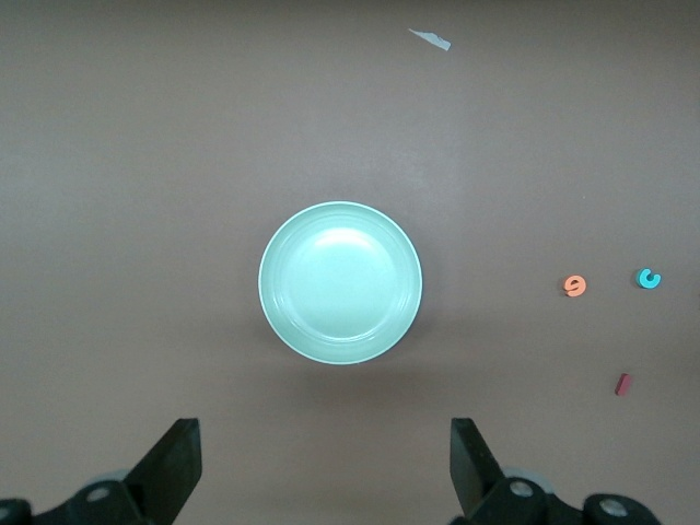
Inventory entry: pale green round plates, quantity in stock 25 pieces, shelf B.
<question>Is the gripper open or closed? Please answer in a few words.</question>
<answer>The gripper is open.</answer>
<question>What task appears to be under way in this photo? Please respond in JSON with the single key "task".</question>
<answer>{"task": "Possibly tabletop manipulation involving a plate and small coloured pieces; the exact task is not clear"}</answer>
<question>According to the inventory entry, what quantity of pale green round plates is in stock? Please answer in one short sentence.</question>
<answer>The quantity in stock is 25 pieces.</answer>
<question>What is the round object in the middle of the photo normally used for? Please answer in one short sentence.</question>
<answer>It is a plate, normally used for holding or serving food.</answer>
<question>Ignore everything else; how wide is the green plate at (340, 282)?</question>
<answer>19.7cm</answer>
